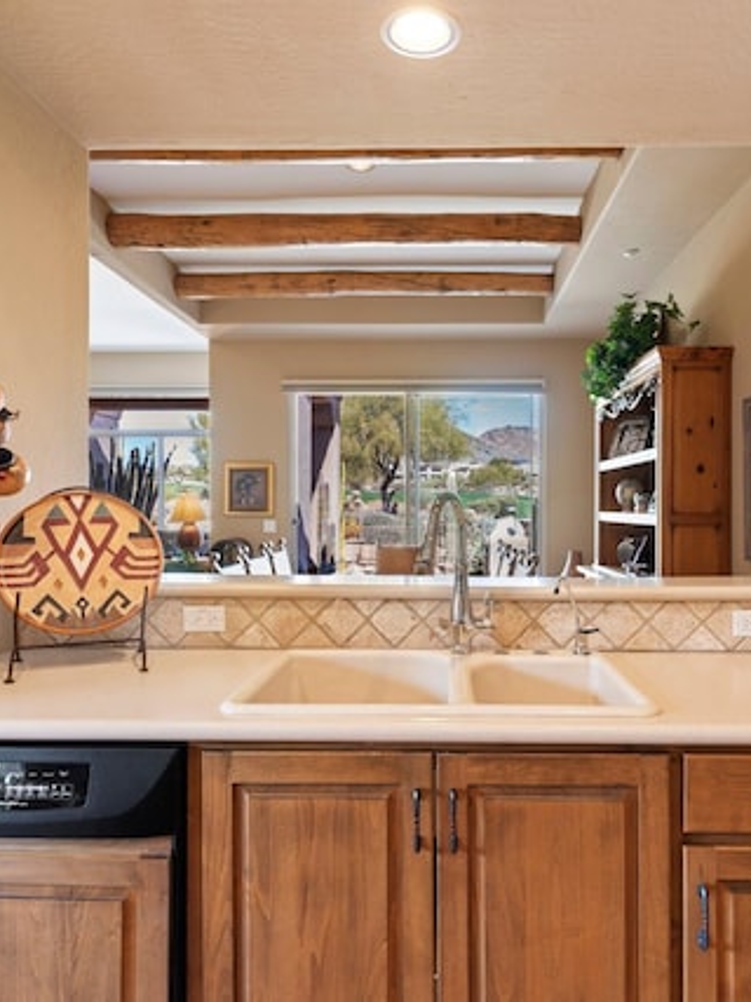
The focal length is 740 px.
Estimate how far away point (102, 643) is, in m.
1.790
